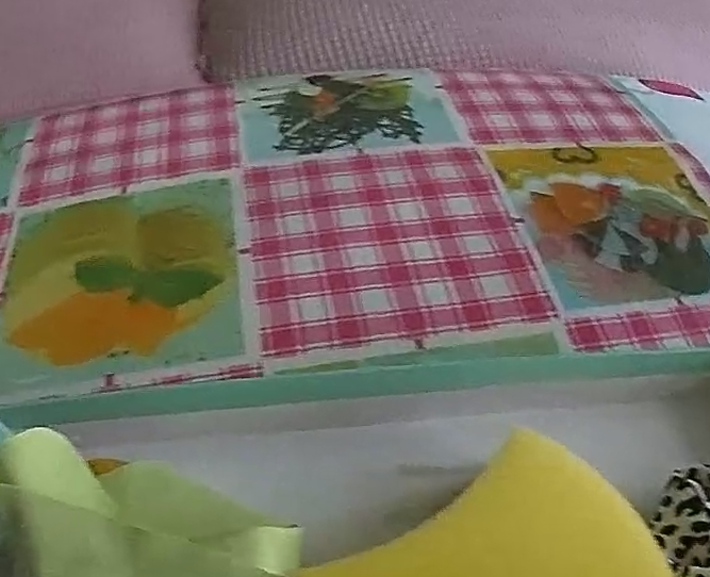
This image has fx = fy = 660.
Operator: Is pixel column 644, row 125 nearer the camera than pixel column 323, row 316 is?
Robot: No.
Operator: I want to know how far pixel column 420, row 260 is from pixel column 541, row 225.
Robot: 0.065m.
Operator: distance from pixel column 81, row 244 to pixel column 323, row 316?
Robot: 0.127m.
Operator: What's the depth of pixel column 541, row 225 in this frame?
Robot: 0.306m.
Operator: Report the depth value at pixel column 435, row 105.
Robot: 0.376m.
